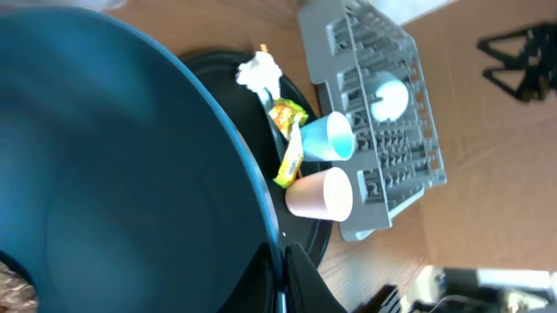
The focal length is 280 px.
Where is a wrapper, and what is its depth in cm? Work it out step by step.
Position in the image: (291, 143)
Opposite edges: (282, 187), (300, 133)
Apparent size = sqrt((300 - 282)^2 + (187 - 133)^2) = 57 px
Real size: about 8.9 cm
Depth = focal length * real size / apparent size = 280 * 8.9 / 57 = 43.7 cm
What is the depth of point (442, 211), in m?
0.91
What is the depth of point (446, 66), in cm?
87.8
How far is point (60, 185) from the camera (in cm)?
13.9
